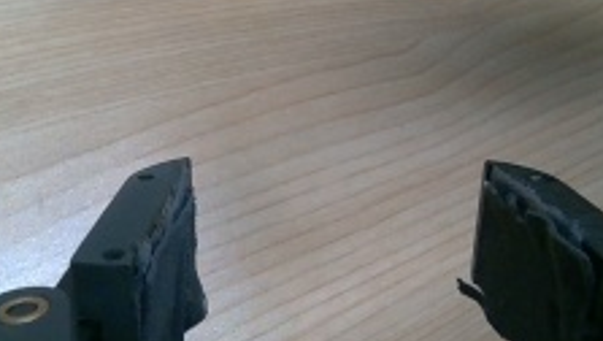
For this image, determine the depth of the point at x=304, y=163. Around 18.0 cm
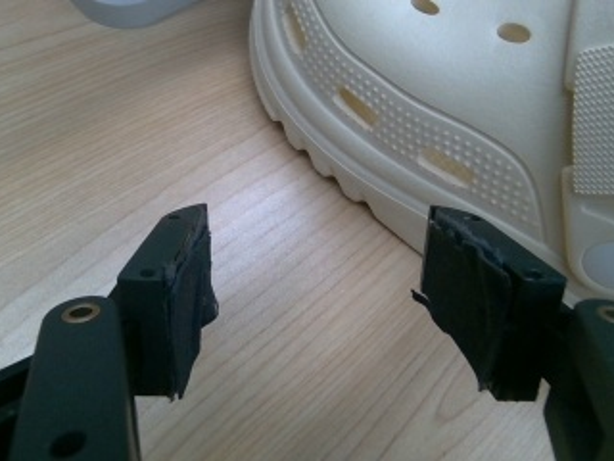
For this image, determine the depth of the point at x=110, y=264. Around 13.8 cm
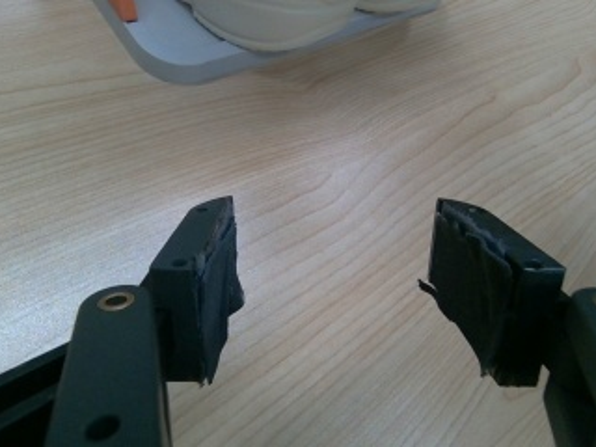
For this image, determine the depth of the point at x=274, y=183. Around 18.3 cm
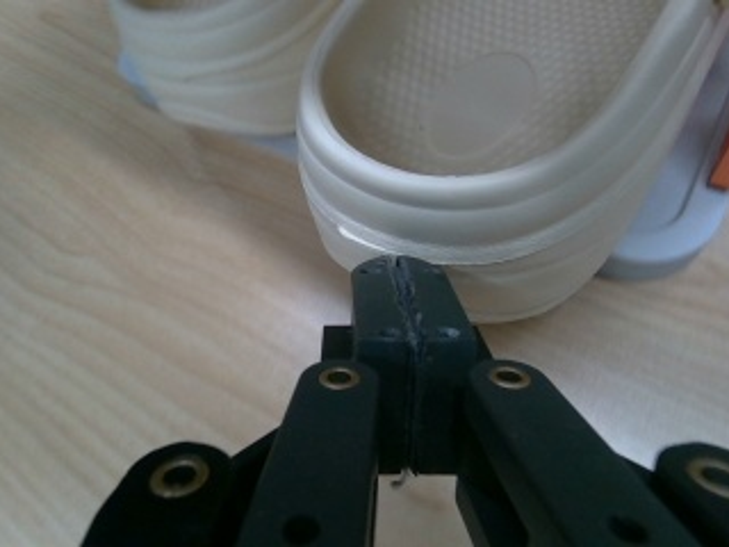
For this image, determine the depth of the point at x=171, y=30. Around 13.8 cm
